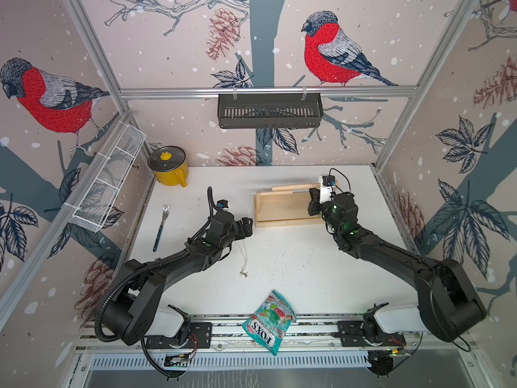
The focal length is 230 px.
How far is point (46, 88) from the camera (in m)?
0.654
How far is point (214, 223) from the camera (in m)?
0.683
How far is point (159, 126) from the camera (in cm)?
109.1
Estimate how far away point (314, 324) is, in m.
0.780
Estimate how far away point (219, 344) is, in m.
0.734
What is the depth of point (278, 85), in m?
0.959
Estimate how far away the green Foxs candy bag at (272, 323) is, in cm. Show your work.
Physical size ≈ 15.9 cm
Opposite edges: (256, 343), (289, 303)
Size in the image = sqrt((289 - 256)^2 + (343 - 303)^2) = 52 px
Distance from the camera = focal length * physical size / size in the image = 230 * 15.9 / 52 = 70.3 cm
